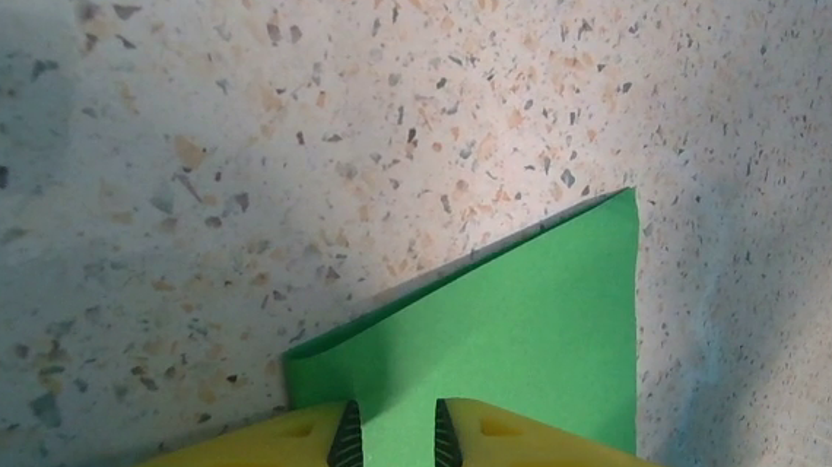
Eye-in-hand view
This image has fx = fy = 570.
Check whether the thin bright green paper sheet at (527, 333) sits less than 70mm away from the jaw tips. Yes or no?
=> Yes
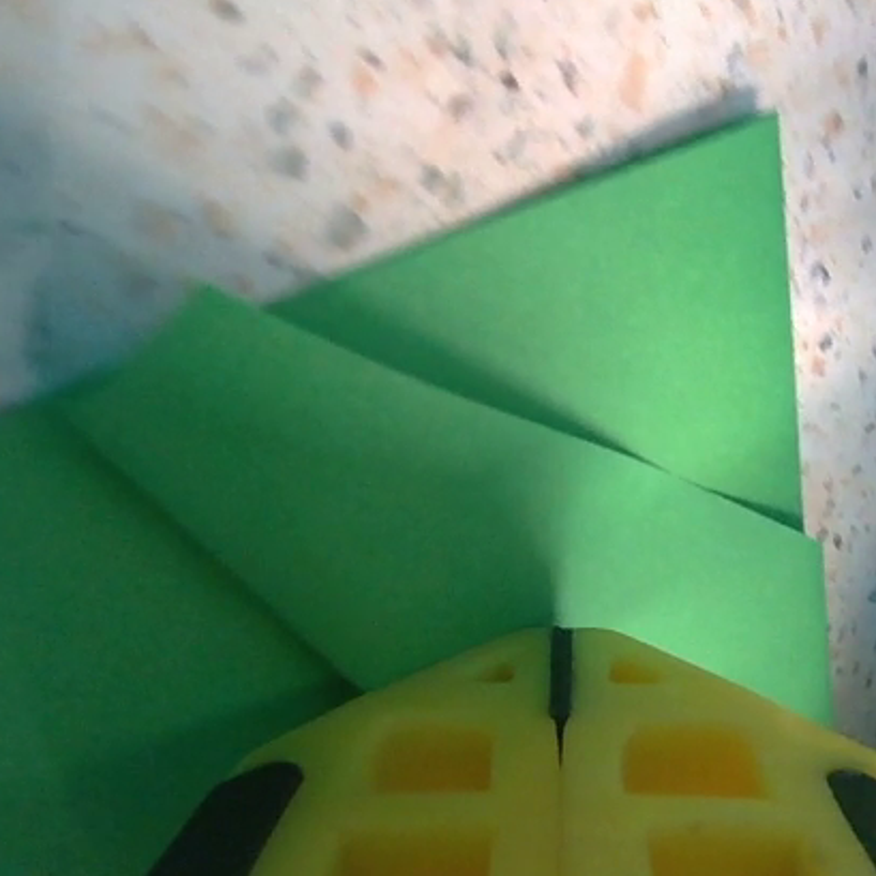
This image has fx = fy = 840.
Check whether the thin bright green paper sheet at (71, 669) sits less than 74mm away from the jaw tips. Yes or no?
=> Yes
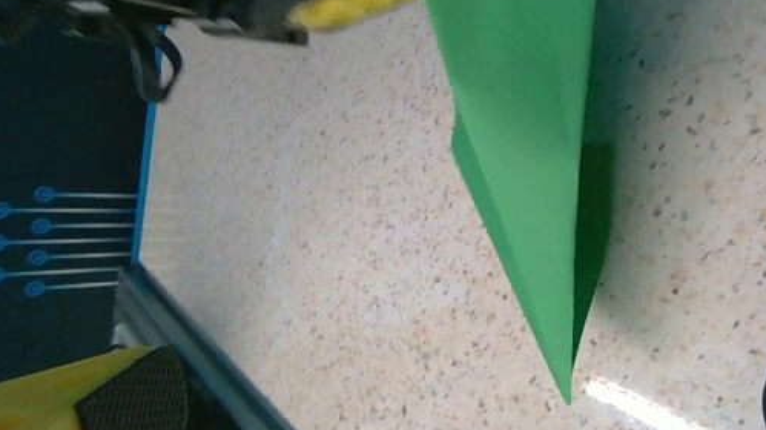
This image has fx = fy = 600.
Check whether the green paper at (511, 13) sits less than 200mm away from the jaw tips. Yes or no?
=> Yes
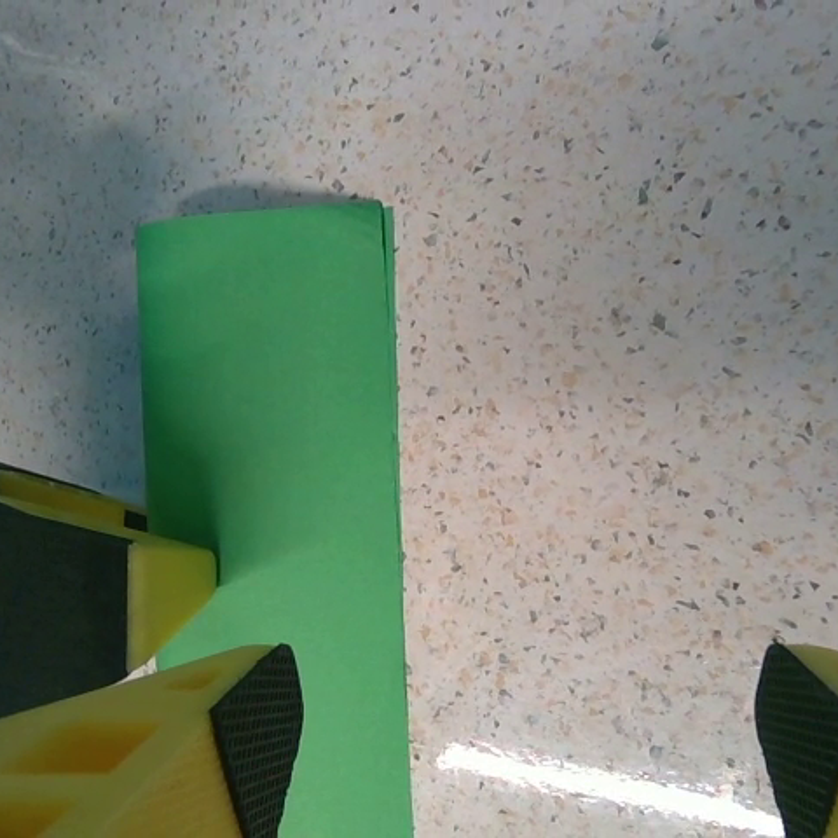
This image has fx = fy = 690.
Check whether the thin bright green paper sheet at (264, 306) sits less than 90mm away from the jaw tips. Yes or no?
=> No
